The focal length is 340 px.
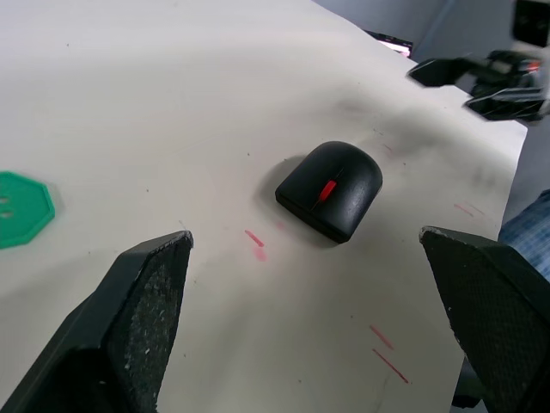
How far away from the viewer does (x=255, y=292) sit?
0.602 ft

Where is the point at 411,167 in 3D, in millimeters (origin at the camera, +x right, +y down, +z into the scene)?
(142, -40, 358)

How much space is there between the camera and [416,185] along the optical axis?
1.098ft

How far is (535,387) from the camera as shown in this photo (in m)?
0.062

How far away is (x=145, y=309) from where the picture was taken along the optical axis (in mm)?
68

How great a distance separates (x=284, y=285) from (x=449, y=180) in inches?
10.26

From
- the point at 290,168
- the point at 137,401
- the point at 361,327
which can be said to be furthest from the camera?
the point at 290,168

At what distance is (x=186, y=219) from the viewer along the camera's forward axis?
0.672 feet

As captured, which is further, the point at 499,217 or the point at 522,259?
the point at 499,217

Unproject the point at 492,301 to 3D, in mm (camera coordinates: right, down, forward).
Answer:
(45, 20, 70)

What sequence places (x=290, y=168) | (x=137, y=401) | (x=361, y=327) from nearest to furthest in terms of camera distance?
1. (x=137, y=401)
2. (x=361, y=327)
3. (x=290, y=168)

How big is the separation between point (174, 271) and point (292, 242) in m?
0.141

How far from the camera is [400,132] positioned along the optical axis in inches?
16.33

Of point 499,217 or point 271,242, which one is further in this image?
point 499,217

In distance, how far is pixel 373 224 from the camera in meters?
0.267

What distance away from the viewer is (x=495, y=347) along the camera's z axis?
6.9cm

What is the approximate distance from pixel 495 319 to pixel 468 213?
0.293 meters

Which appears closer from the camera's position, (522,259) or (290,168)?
(522,259)

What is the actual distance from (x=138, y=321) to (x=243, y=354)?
0.102 metres

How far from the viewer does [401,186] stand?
1.061ft

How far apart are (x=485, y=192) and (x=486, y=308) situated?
14.07 inches

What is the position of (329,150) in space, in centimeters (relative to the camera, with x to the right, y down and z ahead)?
(4.0, -4.3, 26.1)

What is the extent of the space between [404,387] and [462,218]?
19.9cm
